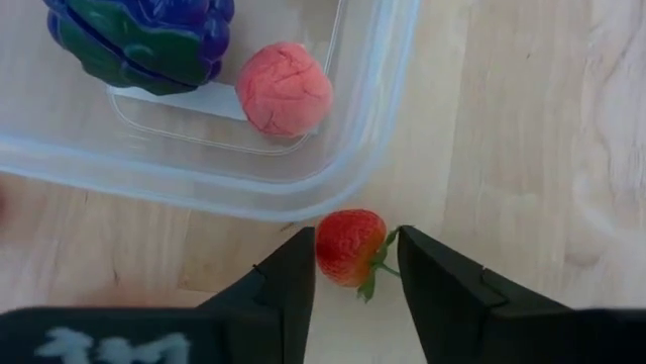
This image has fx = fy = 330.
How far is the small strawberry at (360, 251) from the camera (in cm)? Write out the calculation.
Physical span ≈ 2.8 cm
Edges: (321, 222), (383, 269)
Span in pixels = √((383 - 321)² + (269 - 222)²) = 78 px
Depth = focal length × physical span / span in pixels = 330 × 2.8 / 78 = 11.8 cm
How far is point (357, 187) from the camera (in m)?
0.12
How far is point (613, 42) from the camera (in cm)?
12.9
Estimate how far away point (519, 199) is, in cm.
12.4
